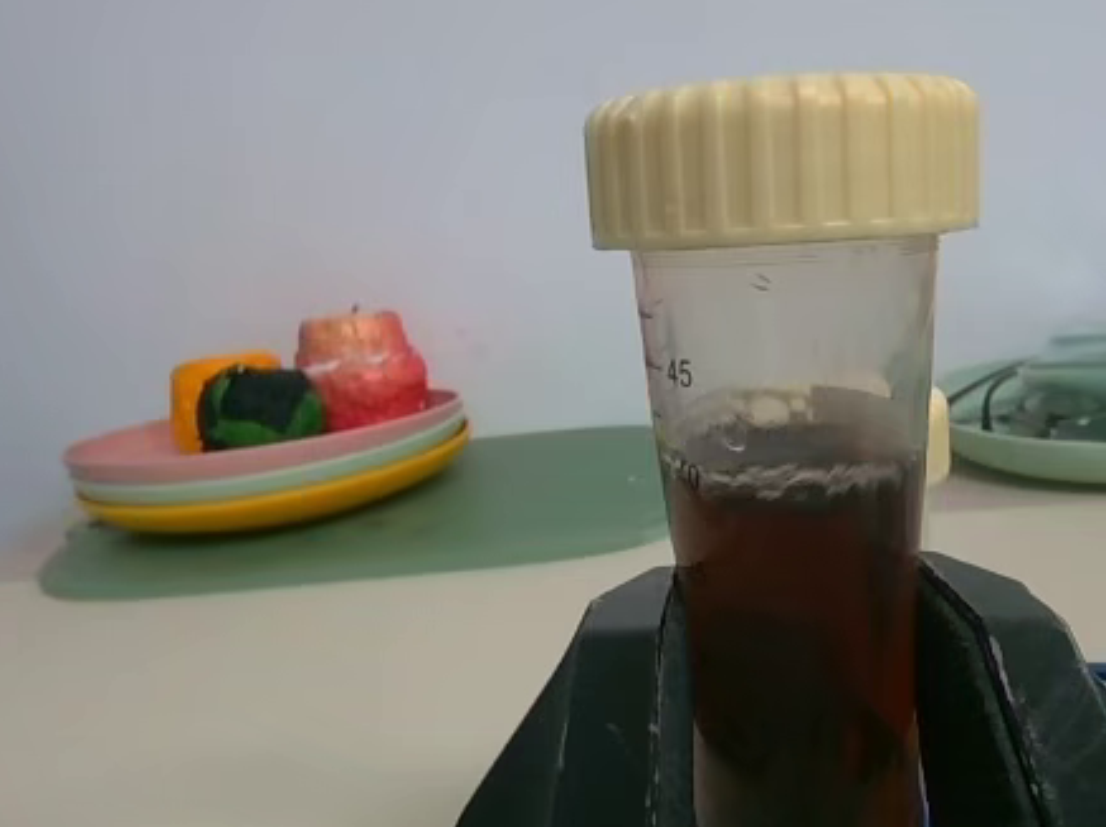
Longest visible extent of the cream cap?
3.1 centimeters
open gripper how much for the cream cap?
1.1 centimeters
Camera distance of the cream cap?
7.4 centimeters
